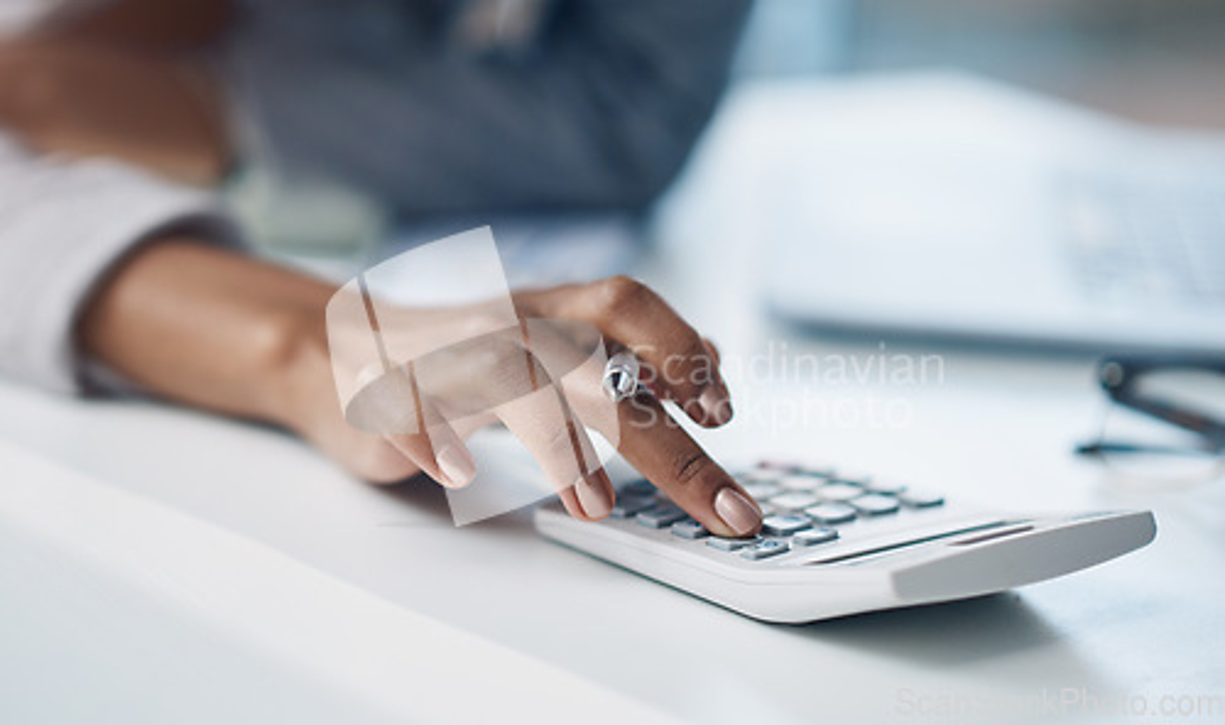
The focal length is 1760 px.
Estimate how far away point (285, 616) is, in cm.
48.5
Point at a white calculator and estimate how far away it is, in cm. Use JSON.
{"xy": [841, 547], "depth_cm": 49.6}
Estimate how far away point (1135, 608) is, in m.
0.507
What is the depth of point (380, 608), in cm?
49.0
